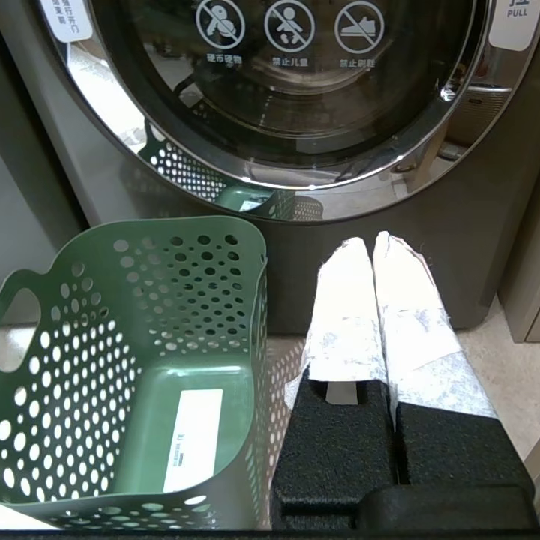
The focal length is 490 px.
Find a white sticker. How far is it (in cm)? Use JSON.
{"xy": [190, 467], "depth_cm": 72.4}
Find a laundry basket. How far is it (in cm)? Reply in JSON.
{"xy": [117, 443], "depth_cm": 71.9}
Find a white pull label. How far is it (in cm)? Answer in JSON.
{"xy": [511, 28], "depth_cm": 50.6}
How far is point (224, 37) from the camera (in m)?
0.525
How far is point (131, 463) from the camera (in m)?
0.726
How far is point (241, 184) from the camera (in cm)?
63.5
